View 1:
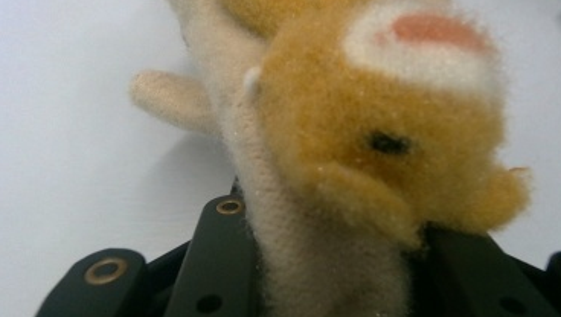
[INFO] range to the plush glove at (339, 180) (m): 0.061
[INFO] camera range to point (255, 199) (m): 0.070
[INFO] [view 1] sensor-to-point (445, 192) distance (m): 0.065
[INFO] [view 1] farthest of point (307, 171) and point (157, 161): point (157, 161)
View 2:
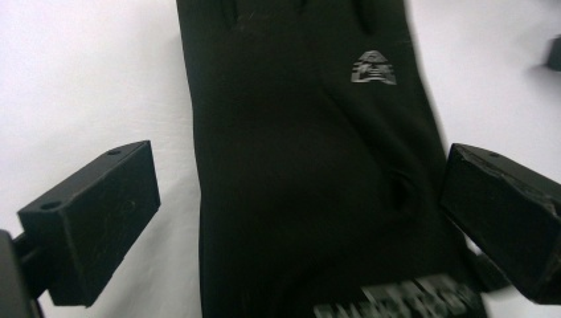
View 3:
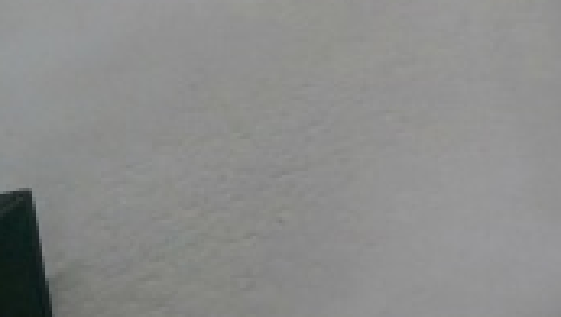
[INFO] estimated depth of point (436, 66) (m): 0.115
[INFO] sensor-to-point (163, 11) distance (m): 0.123
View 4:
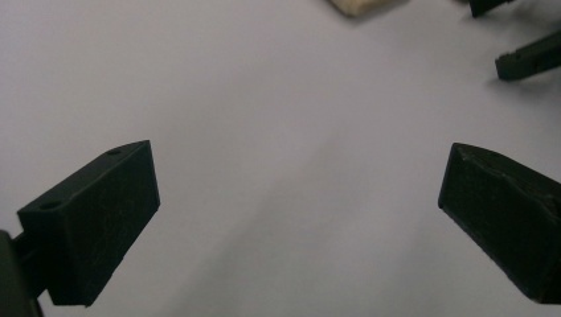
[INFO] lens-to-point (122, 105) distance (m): 0.192
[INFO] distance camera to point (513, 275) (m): 0.062
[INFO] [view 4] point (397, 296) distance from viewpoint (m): 0.143
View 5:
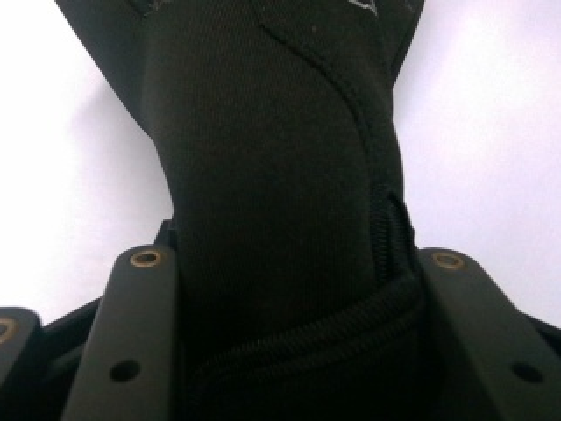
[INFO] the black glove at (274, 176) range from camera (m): 0.069
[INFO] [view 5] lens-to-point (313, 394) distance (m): 0.065
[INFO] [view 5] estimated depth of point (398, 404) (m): 0.071
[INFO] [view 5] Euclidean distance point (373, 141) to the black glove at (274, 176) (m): 0.022
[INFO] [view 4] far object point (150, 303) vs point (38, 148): point (38, 148)
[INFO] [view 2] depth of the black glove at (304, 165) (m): 0.095
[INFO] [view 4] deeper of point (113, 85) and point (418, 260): point (113, 85)
